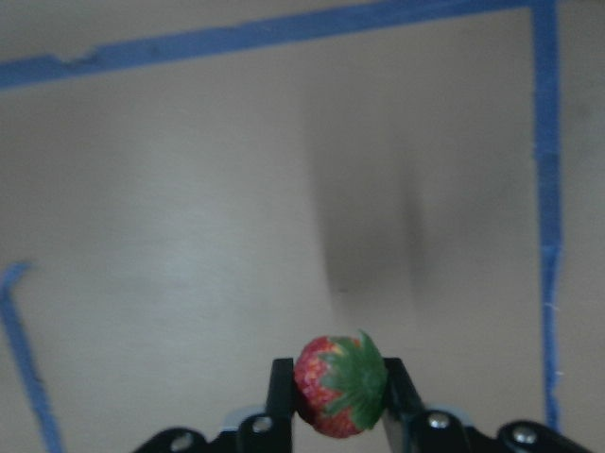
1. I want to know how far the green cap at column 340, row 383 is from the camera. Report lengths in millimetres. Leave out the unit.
137
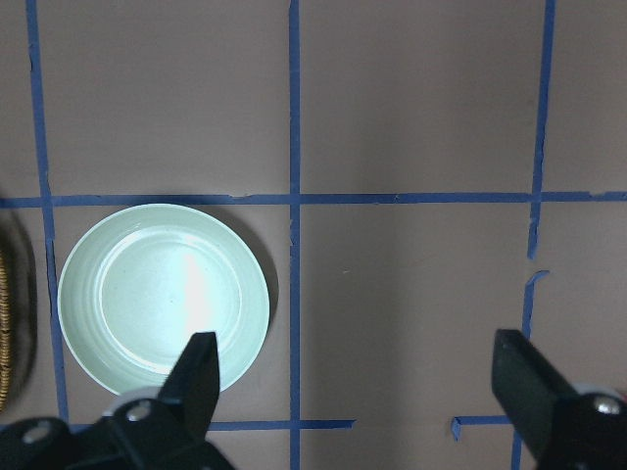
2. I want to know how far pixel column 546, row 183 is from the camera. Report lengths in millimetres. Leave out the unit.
458
